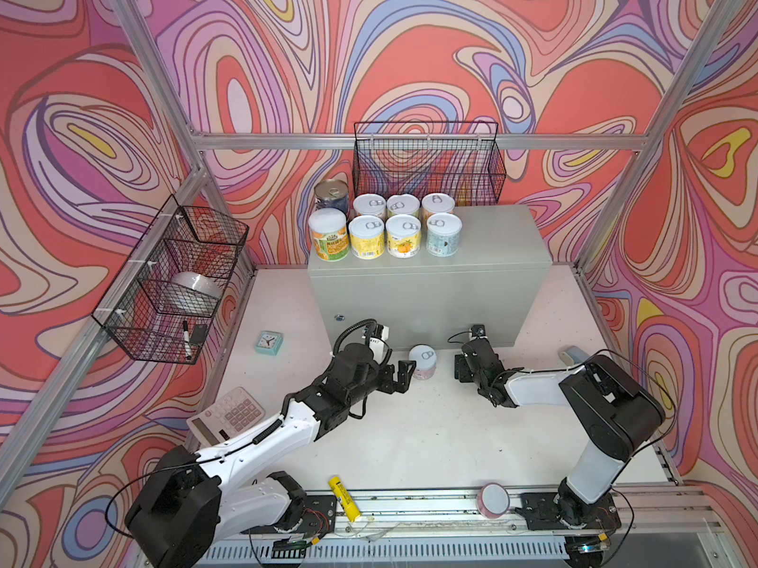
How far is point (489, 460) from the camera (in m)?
0.828
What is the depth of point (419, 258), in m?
0.769
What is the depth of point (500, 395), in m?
0.714
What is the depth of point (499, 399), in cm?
71.3
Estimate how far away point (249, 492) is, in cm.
56.8
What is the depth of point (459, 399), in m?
0.926
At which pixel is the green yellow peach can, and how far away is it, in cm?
(331, 249), 72.8 cm
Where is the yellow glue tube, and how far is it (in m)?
(341, 492), 0.758 m
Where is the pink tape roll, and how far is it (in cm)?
(493, 501), 72.6 cm
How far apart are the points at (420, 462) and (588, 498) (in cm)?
35.2
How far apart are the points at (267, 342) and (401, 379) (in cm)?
47.5
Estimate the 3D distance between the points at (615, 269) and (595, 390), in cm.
74.8
